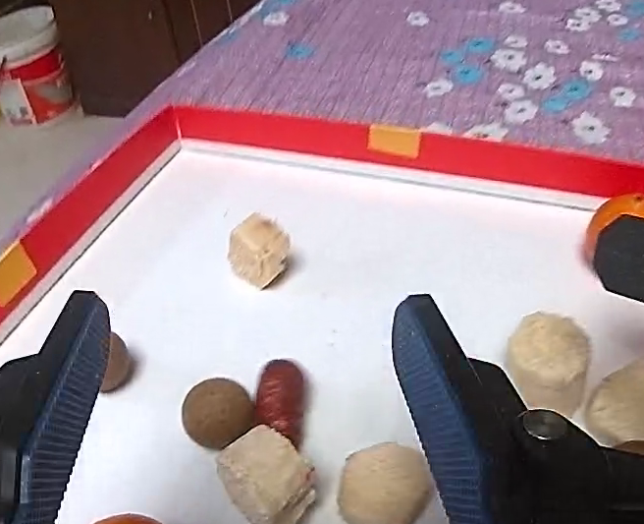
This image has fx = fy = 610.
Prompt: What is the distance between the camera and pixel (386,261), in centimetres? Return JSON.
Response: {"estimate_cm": 25.6}

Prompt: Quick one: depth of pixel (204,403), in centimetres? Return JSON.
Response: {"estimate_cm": 18.0}

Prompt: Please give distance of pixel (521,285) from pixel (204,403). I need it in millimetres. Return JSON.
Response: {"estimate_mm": 135}

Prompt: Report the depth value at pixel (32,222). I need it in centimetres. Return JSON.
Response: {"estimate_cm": 24.3}

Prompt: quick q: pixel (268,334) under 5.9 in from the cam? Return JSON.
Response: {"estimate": false}

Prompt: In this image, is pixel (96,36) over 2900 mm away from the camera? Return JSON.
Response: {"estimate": false}

